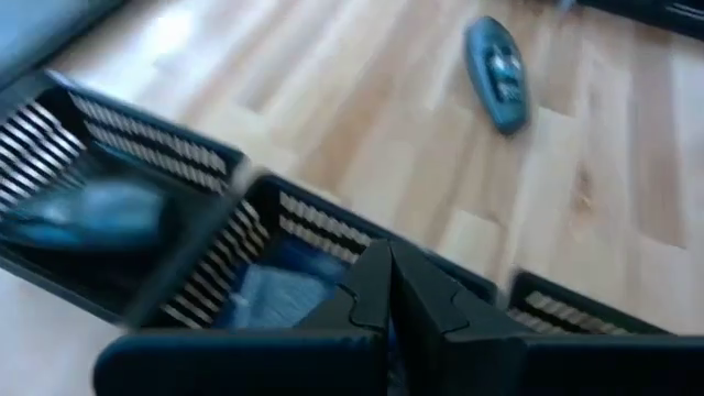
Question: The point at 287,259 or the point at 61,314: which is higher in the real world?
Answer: the point at 287,259

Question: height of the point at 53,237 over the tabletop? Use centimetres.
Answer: 3.3 cm

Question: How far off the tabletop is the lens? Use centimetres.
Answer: 23.9 cm

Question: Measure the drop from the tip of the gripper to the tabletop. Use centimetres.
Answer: 13.6 cm

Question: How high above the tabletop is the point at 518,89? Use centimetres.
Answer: 3.0 cm

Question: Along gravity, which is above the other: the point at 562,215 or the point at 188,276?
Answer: the point at 188,276

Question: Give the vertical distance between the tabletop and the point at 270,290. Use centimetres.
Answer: 3.6 cm

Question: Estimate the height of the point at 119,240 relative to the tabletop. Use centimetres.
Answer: 3.3 cm

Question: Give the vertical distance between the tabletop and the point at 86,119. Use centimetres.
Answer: 3.0 cm

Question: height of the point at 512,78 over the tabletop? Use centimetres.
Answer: 3.4 cm

